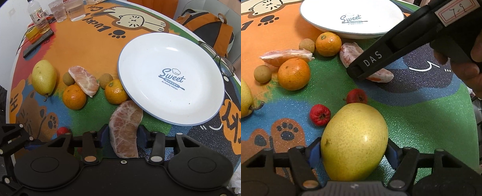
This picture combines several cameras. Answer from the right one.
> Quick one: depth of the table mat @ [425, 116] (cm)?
The depth is 20 centimeters.
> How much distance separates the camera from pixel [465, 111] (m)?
It's about 0.22 meters away.
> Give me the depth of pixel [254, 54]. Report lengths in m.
About 0.21 meters.
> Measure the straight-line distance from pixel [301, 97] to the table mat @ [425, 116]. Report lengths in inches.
Around 7 inches, point to point.
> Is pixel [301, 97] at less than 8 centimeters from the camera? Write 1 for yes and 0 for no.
0
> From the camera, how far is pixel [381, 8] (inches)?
Around 12 inches.
